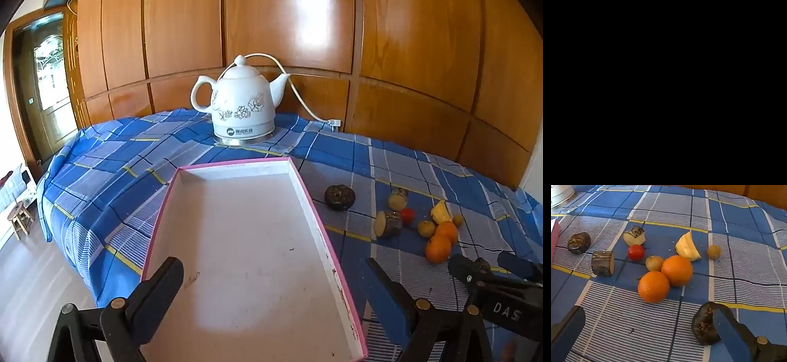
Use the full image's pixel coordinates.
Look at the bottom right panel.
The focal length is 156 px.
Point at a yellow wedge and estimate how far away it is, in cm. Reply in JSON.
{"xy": [687, 247], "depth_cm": 23.2}
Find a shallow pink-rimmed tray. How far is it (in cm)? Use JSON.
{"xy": [551, 235], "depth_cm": 25.3}
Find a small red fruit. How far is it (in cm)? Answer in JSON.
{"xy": [636, 252], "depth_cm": 23.2}
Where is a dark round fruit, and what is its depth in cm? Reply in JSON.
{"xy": [579, 242], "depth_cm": 24.7}
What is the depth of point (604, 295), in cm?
20.1
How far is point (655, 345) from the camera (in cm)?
15.4
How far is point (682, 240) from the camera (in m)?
0.239
